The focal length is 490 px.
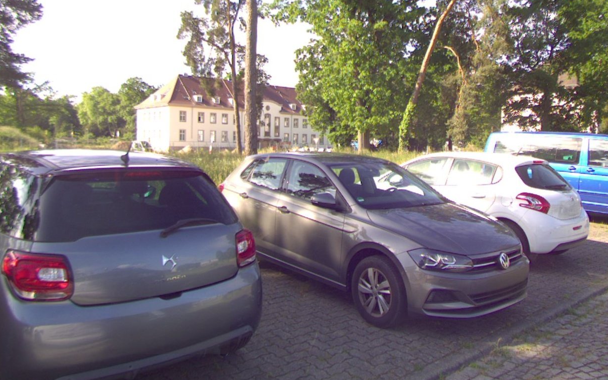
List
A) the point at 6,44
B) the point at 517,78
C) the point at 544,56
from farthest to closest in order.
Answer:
the point at 544,56 > the point at 517,78 > the point at 6,44

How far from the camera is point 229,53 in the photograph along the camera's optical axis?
54.1 meters

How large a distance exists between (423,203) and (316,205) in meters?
1.08

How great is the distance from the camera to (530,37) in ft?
149

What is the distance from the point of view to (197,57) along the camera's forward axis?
5266cm

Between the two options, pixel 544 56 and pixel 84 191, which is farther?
pixel 544 56

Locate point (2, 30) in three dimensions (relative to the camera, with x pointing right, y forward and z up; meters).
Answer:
(-24.18, 39.68, 12.33)

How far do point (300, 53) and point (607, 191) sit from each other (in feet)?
210

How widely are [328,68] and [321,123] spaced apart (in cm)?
2619

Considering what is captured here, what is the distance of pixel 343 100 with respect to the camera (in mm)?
44299

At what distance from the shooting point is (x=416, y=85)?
3968 cm

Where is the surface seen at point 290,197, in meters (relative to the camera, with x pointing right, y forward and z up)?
(-0.14, 5.39, -0.07)

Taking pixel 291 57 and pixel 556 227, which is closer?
pixel 556 227

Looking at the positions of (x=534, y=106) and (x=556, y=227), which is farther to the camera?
(x=534, y=106)

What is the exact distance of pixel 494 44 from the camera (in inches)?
1502

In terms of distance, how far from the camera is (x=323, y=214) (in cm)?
495

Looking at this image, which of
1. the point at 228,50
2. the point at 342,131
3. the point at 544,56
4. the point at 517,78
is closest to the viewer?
the point at 517,78

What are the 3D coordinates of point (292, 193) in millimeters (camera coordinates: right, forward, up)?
(-115, 5429, -30)

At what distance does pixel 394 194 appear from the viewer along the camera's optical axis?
5405 millimetres

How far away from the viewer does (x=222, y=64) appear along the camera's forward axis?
2126 inches

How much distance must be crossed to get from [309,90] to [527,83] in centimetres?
2959

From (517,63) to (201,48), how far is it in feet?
107

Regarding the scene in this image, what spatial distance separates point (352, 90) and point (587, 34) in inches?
1253
